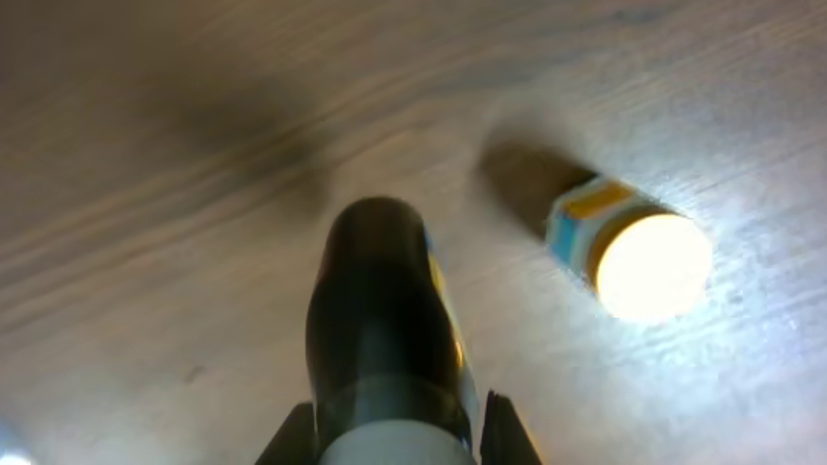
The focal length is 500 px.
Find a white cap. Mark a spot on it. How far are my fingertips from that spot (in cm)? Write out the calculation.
Where the fingertips would meet: pixel (369, 431), depth ≈ 9.5 cm
White cap: pixel (655, 264), depth ≈ 16.6 cm
Ahead = object depth - fingertip depth = 16.6 - 9.5 = 7.1 cm
Right of the fingertips ≈ 9.6 cm
Down from the fingertips ≈ -2.9 cm
Straight-line distance = √(ahead² + right² + down²) = √(7.1² + 9.6² + (-2.9)²) = 12.3 cm
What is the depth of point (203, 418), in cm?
24.9
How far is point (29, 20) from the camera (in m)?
0.18
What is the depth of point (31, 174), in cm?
20.4
